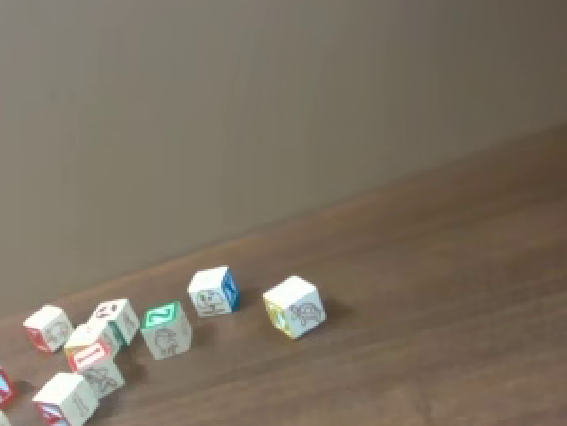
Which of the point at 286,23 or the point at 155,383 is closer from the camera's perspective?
the point at 155,383

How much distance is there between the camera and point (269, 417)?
1.257 feet

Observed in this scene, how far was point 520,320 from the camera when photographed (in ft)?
1.31

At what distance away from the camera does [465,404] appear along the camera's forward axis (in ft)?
1.14

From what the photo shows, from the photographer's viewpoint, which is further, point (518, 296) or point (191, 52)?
point (191, 52)

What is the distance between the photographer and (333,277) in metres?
0.51

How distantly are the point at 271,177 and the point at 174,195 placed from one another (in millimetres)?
100

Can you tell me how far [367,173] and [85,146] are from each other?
28.3cm

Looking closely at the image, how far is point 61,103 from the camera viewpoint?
0.57 m

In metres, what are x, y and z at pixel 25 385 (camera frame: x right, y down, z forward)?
(-0.223, 0.149, 0.500)

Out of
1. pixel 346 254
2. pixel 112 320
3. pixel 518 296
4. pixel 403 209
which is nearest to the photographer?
pixel 518 296

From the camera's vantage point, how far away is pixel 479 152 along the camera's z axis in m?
0.65

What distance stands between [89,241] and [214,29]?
9.78 inches

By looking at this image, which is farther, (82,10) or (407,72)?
(407,72)

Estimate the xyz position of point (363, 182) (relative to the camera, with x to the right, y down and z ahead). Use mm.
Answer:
(79, -30, 642)

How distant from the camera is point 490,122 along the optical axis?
0.64 m

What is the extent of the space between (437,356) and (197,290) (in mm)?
203

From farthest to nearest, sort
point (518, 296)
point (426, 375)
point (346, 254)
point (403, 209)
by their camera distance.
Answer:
point (403, 209) > point (346, 254) > point (518, 296) > point (426, 375)

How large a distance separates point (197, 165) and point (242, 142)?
5.0 cm

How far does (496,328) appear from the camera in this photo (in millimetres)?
400

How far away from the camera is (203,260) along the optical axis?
2.020 ft

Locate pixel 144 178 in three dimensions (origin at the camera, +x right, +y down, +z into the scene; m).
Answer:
(-0.140, -0.034, 0.608)

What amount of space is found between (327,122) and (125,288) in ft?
0.86
